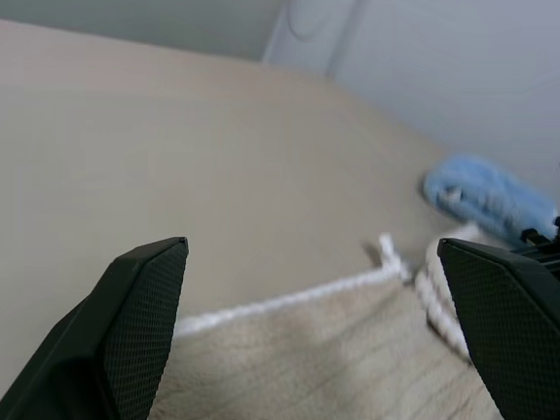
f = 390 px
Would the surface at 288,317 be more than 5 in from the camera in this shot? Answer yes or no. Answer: Yes
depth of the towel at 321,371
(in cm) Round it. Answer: 19 cm
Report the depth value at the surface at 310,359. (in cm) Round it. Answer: 19 cm
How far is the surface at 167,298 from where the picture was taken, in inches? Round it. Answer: 3 in
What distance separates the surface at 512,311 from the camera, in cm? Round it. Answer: 7 cm
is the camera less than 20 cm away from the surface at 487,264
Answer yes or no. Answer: Yes
